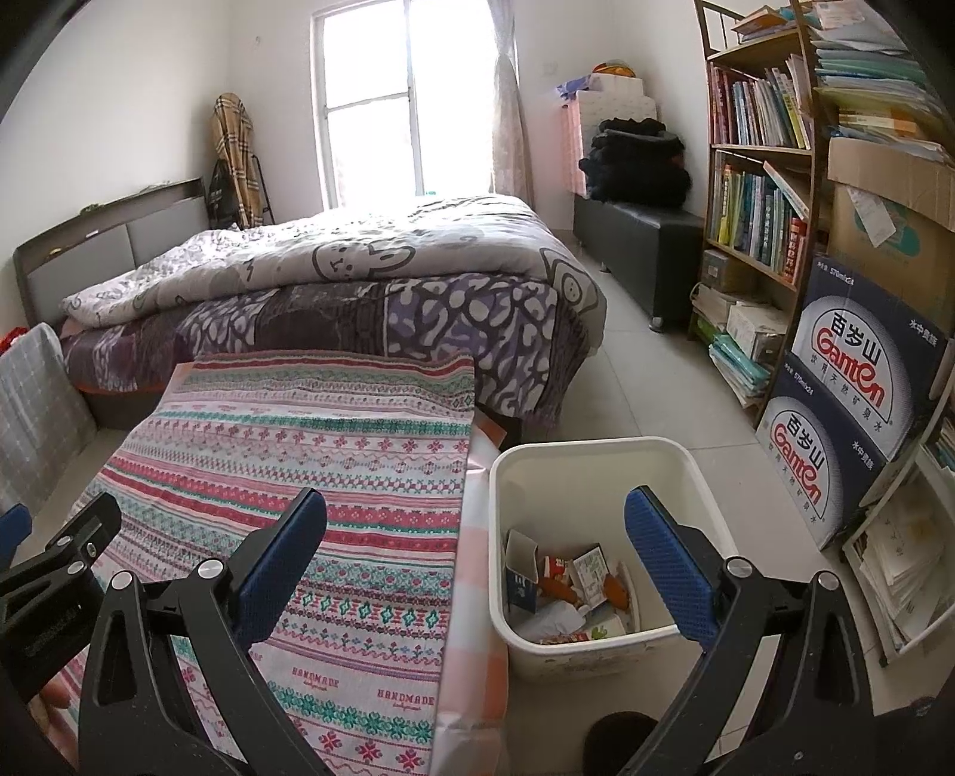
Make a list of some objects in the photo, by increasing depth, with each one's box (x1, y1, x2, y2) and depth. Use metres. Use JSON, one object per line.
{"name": "patterned tablecloth", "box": [75, 352, 506, 776], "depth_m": 0.207}
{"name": "white plastic bin", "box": [489, 437, 738, 680], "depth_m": 0.411}
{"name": "bed", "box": [14, 179, 606, 429], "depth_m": 0.586}
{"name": "gray patterned blanket", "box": [63, 195, 606, 352], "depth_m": 0.627}
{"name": "paper stack", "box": [708, 334, 771, 409], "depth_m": 0.710}
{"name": "brown cardboard box", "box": [700, 248, 758, 294], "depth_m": 0.862}
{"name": "black leather bench", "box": [574, 195, 703, 331], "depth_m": 1.032}
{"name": "black folded clothing", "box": [590, 129, 685, 162], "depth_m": 1.341}
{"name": "black folded clothing", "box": [599, 118, 666, 136], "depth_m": 1.351}
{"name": "black folded clothing", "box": [579, 159, 692, 208], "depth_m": 1.362}
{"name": "window curtain", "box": [488, 0, 534, 207], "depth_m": 2.028}

